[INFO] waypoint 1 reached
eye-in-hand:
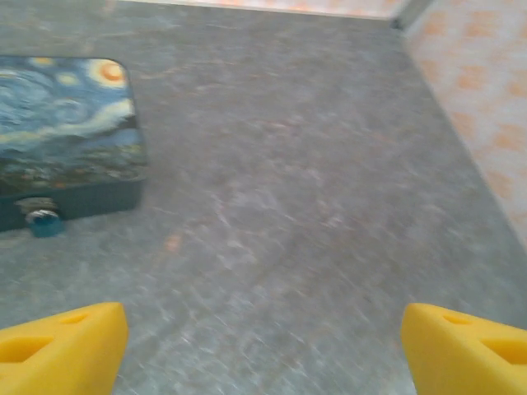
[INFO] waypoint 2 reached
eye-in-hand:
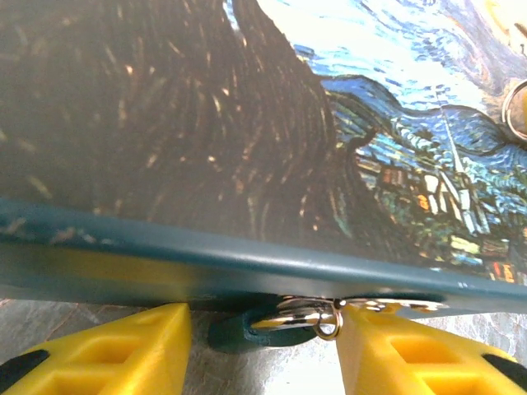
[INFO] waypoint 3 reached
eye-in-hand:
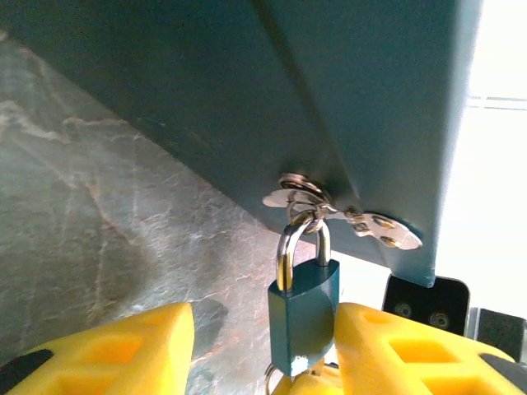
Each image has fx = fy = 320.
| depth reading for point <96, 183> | 8.1 cm |
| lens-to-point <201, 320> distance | 13.1 cm |
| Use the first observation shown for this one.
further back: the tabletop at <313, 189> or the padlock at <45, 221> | the tabletop |
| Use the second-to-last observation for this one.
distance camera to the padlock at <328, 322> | 8.5 cm |
